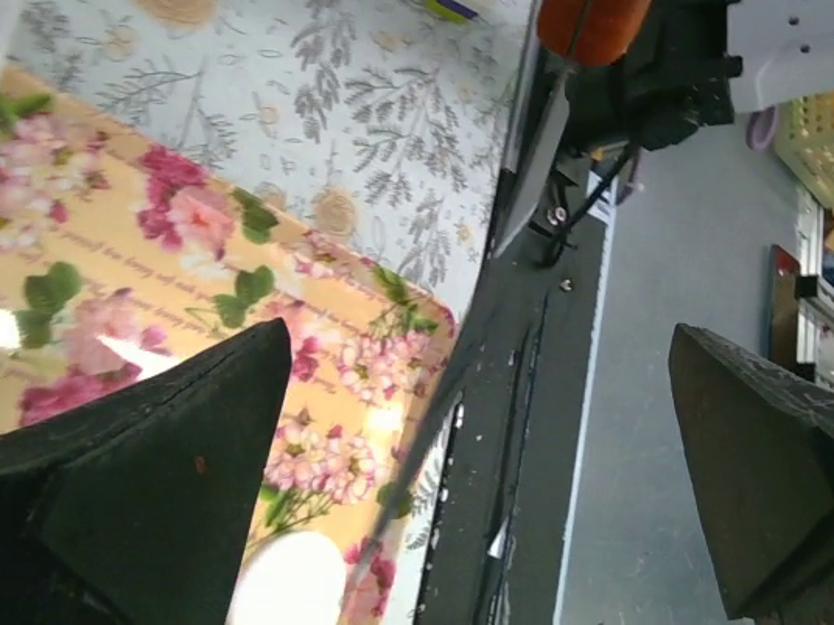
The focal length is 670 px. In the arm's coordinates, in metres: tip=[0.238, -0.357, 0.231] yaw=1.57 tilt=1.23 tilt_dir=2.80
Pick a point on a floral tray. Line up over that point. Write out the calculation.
Floral tray: at (47, 258)
Going straight down, the gripper lands at: (157, 373)
Offset right in the image ≈ -0.050 m
Offset up in the image ≈ 0.045 m
Image right, in the arm's axes = (cos(yaw), sin(yaw)) = (cos(1.57), sin(1.57)) = (0.001, 1.000)
Image up, in the arm's axes = (-sin(yaw), cos(yaw)) = (-1.000, 0.001)
Move = offset right * image right + offset up * image up = -0.050 * (0.001, 1.000) + 0.045 * (-1.000, 0.001) = (-0.045, -0.050) m
Target = tip + move = (0.238, -0.357) + (-0.045, -0.050) = (0.193, -0.407) m
Length of the move = sqrt((-0.045)^2 + (-0.050)^2) = 0.067 m
Lined up already (within 0.02 m)? 0.067 >= 0.02, so no
